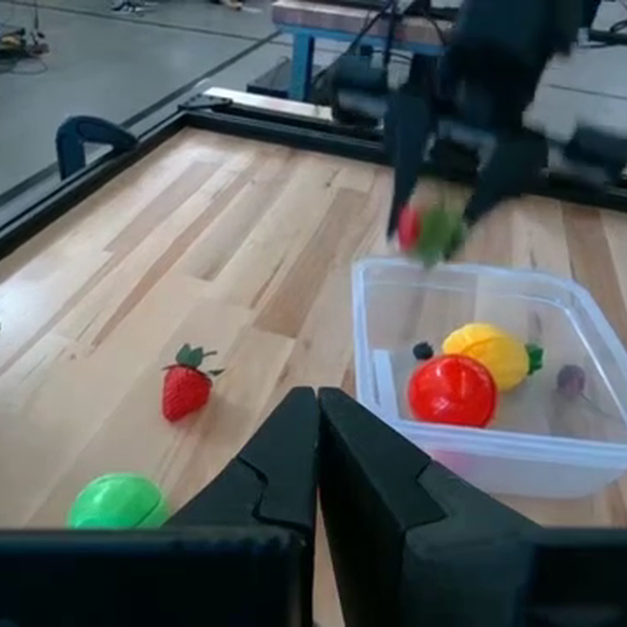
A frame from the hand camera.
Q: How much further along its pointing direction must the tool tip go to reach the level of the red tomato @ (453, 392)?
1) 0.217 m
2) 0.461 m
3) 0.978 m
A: 1
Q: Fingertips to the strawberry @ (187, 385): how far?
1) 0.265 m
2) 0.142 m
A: 1
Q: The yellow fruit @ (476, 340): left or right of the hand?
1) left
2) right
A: 2
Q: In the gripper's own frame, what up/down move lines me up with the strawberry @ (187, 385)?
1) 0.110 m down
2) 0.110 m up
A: 1
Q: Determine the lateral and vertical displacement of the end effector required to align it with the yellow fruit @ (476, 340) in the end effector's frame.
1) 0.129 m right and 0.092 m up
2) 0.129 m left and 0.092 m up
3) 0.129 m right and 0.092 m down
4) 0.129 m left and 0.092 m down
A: 3
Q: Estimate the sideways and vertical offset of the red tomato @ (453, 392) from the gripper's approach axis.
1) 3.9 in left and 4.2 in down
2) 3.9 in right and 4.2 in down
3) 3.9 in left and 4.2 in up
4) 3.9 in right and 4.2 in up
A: 2
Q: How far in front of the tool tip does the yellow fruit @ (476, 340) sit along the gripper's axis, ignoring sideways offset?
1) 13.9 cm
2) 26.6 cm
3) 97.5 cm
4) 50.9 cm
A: 2
